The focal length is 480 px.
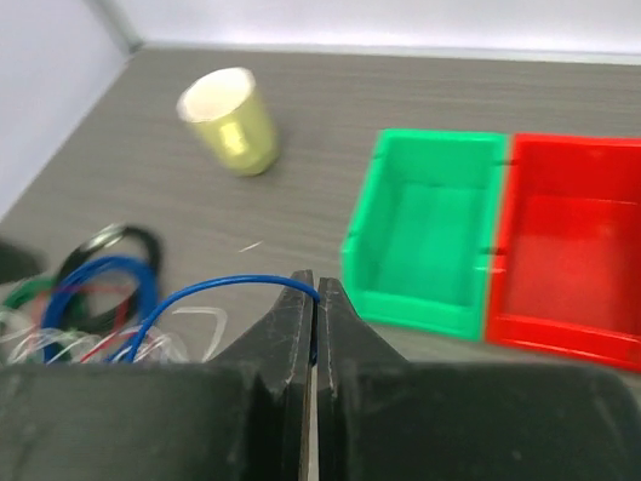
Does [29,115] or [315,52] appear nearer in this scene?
[315,52]

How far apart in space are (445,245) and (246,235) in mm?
224

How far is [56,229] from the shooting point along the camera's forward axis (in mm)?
651

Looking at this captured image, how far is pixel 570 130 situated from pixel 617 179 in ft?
0.35

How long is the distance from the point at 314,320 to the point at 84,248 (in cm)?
57.5

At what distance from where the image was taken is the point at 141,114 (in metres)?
0.74

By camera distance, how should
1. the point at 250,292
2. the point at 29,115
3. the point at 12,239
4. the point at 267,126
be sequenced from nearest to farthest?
the point at 250,292 → the point at 267,126 → the point at 12,239 → the point at 29,115

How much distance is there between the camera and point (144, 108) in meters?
0.74

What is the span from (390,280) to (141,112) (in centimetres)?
50.7

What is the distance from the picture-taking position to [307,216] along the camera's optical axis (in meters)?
0.54

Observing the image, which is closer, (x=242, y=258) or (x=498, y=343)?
(x=498, y=343)

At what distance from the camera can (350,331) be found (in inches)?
3.82

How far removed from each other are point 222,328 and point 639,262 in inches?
15.22

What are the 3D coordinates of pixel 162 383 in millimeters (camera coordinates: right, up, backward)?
(-11, -10, -34)

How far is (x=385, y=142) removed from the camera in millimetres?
457

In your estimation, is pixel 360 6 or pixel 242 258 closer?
pixel 242 258

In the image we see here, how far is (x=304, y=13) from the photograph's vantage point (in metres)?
0.69

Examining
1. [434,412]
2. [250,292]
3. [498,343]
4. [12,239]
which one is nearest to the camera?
[434,412]

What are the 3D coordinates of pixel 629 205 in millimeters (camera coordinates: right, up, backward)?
(283, 32, -427)

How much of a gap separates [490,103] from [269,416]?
57.0 cm

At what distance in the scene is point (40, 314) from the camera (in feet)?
1.88

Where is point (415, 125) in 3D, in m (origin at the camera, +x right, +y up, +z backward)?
(0.113, 0.137, -0.563)

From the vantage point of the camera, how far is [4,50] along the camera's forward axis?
0.71 m
